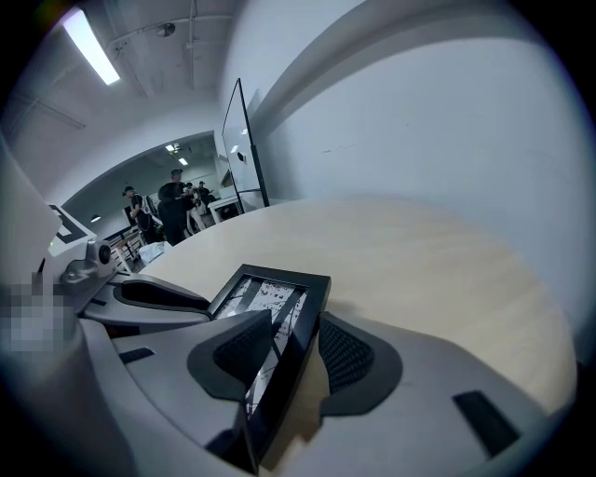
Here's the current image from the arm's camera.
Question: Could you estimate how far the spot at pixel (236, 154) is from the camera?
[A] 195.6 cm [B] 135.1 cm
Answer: B

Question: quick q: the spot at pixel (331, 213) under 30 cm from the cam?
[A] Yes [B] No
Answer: B

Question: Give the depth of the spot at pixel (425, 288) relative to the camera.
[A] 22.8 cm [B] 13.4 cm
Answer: B

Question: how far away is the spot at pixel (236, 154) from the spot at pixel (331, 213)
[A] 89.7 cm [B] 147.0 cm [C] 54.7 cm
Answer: B

